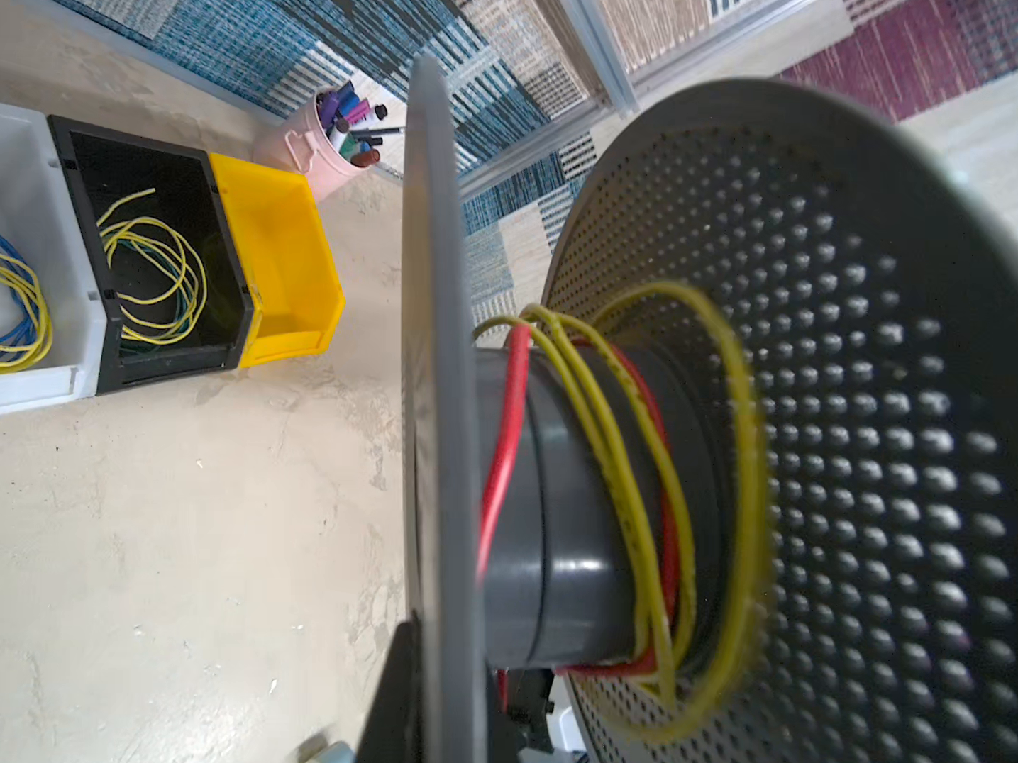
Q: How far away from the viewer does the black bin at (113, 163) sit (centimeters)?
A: The camera is 38.7 centimeters from the black bin at (113, 163).
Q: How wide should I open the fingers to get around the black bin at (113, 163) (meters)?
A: My estimate is 0.117 meters.
